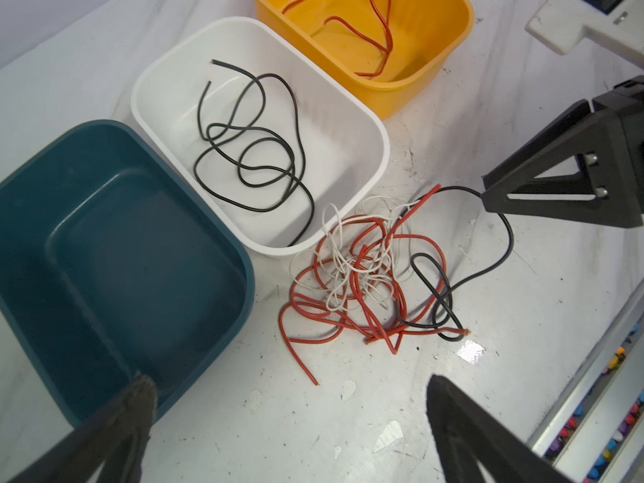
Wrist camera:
I'd like the distance from the camera to the teal bin seen at 102,259. Tell me briefly. About 26.1 cm.
How far back from the lens is the spot at 126,468? Tell me briefly. Looks like 7.4 cm.
how far away is the spot at 29,399 from the teal bin seen at 102,259
Tell me briefly. Around 13.2 cm.
60 cm — is the spot at 422,434 closer than that to the camera? Yep
Depth to the spot at 399,218, please. Tell me briefly. The depth is 29.5 cm.
The spot at 521,403: more than 40 cm from the lens or not? Nope
